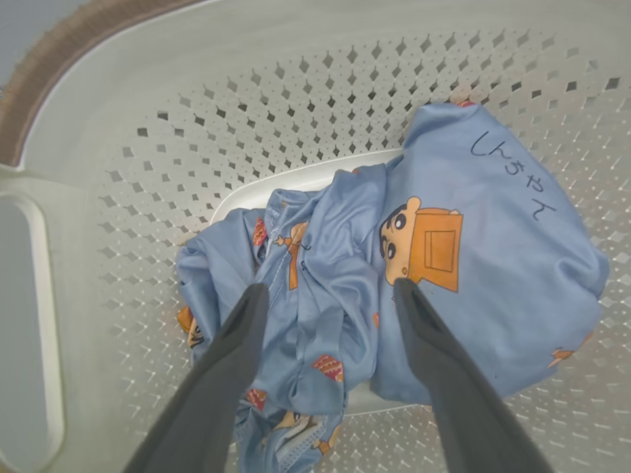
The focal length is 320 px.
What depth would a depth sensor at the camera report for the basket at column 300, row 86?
Roughly 6.8 in from the viewpoint.
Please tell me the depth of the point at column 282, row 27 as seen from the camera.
5.5 in.
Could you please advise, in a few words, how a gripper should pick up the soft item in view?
Pinch a raised fold and lift gently.
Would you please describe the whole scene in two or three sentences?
The view looks down into a pale laundry-style basket with rows of diamond-shaped holes in its sides. Inside lies crumpled, shiny blue fabric printed with a cartoon character and Japanese writing. Two blurry, dark gripper fingers reach in from the bottom of the photo.
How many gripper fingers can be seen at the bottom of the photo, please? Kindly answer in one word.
Two
